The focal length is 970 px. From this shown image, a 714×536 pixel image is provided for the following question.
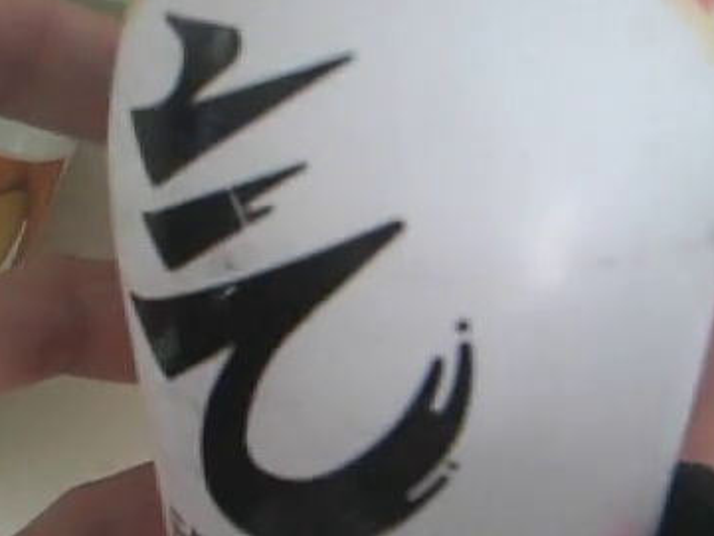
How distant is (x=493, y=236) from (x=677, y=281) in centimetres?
1.9

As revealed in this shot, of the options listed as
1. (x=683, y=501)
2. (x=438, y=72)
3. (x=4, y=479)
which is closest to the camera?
(x=438, y=72)

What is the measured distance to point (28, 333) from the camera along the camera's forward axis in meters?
0.120

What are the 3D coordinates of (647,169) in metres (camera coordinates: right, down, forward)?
(0.023, -0.008, 0.079)

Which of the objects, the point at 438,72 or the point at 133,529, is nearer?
the point at 438,72

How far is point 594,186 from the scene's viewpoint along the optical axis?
3.04 inches

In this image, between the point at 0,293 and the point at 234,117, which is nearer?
the point at 234,117

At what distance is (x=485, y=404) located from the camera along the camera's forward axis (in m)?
0.079

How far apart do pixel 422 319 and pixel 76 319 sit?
64mm

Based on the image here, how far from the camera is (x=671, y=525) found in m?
0.112

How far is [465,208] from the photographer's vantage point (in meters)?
0.075

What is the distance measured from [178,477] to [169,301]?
1.7cm

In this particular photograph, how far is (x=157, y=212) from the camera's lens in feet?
0.265

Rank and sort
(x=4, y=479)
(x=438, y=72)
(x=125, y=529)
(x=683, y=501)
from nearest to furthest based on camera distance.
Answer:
(x=438, y=72) → (x=683, y=501) → (x=125, y=529) → (x=4, y=479)

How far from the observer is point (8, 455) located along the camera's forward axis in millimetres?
228

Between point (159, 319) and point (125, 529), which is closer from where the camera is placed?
point (159, 319)

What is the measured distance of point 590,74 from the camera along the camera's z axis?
3.02 inches

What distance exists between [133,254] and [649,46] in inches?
1.81

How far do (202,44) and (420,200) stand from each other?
0.87 inches

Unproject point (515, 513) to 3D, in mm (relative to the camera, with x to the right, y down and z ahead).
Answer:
(13, 21, 84)

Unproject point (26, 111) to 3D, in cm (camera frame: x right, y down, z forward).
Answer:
(-4.1, -1.9, 11.9)

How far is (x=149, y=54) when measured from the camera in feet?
0.268
